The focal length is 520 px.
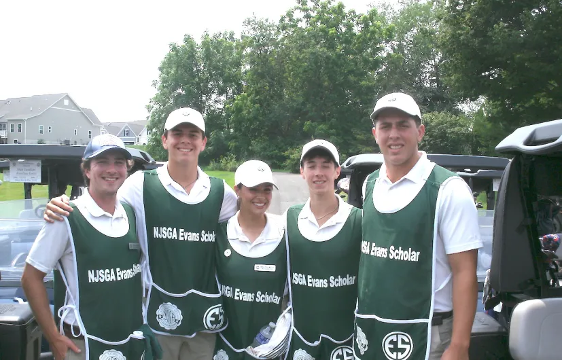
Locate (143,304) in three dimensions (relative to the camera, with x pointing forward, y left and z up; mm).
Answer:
(3268, 859, -777)

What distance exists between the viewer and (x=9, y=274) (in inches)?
172

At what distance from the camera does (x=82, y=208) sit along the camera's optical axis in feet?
9.73

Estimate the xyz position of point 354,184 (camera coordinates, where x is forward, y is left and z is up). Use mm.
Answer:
(5324, -745, -45)

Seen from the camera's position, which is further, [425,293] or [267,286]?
[267,286]

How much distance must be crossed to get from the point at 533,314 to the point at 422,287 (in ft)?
1.66

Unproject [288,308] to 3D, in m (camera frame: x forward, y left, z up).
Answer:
(3.20, -0.05, -0.78)

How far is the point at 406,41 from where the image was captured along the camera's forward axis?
4641 cm

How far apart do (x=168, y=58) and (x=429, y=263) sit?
5396 cm

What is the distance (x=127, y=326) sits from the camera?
3.00 meters

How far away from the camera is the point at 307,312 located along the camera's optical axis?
10.2ft

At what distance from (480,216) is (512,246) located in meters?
2.61

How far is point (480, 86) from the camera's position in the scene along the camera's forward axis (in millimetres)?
19469

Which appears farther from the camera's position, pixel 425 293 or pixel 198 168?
pixel 198 168

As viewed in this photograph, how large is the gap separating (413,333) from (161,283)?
5.15ft

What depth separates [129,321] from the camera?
301cm

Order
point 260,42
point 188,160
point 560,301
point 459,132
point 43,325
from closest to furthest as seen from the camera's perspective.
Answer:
1. point 560,301
2. point 43,325
3. point 188,160
4. point 459,132
5. point 260,42

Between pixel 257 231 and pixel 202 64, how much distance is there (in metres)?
52.1

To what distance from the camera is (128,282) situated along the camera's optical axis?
3006 mm

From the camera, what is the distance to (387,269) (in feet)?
8.72

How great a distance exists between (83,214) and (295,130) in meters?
37.4

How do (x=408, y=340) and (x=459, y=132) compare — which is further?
(x=459, y=132)

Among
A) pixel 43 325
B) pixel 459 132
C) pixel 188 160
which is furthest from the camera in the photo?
pixel 459 132
